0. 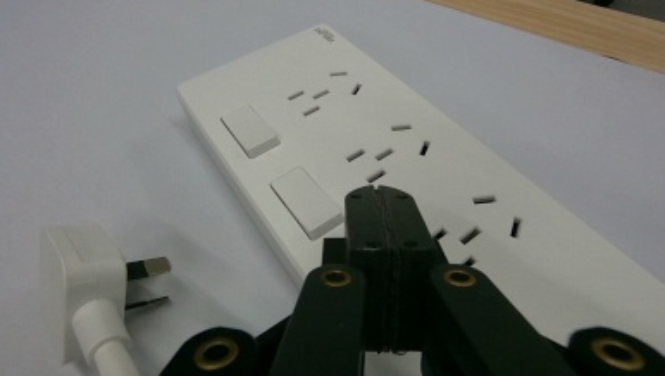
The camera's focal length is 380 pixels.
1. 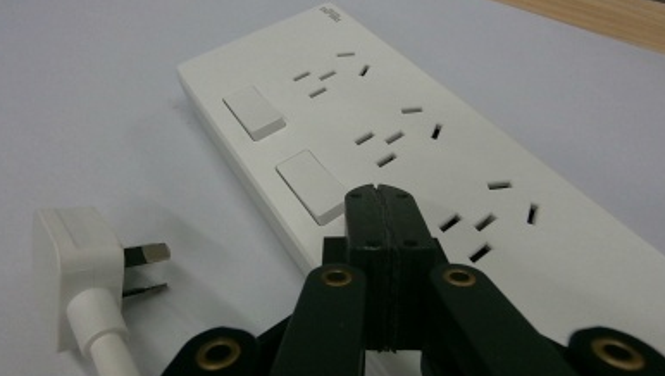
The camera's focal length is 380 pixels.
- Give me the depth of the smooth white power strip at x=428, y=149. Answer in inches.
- ~5.2 in
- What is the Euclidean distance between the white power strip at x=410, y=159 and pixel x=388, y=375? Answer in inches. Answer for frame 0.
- ~3.1 in
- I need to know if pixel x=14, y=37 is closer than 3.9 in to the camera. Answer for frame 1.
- No
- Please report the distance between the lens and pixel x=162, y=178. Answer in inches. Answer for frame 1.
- ~6.4 in
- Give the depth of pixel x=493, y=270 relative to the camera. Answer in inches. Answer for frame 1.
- ~4.1 in
